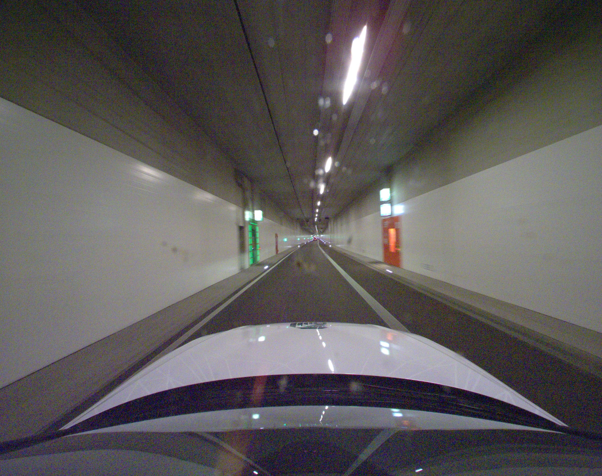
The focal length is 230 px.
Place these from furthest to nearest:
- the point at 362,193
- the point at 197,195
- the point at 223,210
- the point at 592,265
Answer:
1. the point at 362,193
2. the point at 223,210
3. the point at 197,195
4. the point at 592,265

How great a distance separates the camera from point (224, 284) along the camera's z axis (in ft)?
26.4

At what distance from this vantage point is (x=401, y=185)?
10.2 meters

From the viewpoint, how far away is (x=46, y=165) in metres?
2.78

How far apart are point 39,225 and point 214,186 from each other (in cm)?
545

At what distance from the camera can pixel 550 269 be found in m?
4.02

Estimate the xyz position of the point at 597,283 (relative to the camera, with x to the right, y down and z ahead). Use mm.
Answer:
(4373, 688, 3373)

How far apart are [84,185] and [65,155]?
1.35 ft

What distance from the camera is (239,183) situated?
10.7 metres

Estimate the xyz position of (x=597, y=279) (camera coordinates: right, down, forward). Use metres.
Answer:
(4.37, 0.63, 3.37)

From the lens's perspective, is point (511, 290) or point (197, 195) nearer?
point (511, 290)

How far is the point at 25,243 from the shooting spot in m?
2.55

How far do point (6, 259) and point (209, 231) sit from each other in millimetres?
4983

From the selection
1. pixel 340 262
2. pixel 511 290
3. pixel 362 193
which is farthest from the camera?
pixel 362 193

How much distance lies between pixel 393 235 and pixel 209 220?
885cm

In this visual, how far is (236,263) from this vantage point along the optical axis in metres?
9.94

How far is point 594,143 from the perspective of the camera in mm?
3348

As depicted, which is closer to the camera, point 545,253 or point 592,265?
point 592,265

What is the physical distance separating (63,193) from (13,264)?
101cm

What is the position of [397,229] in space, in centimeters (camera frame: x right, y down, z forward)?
(447, -35, 1087)

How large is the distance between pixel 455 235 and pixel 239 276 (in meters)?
7.69

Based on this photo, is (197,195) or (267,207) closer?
(197,195)

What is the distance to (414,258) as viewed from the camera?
30.4 ft
